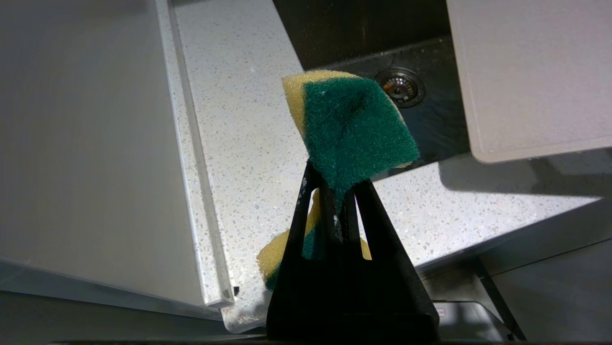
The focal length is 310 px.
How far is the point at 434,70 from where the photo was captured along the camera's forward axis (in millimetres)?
732

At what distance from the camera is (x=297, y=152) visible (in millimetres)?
392

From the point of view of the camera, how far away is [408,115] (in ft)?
2.207

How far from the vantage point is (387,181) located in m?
0.338
